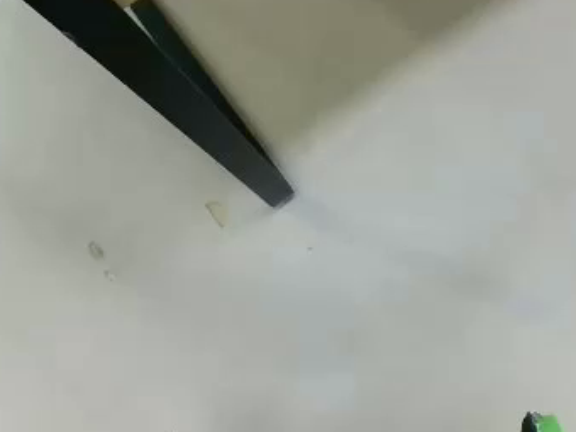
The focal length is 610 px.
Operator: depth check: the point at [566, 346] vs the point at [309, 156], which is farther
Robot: the point at [309, 156]
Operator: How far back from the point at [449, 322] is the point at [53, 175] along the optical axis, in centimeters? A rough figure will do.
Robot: about 5 cm
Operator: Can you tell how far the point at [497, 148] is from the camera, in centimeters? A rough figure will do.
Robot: about 24 cm
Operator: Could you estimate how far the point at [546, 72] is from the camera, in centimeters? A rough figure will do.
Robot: about 25 cm
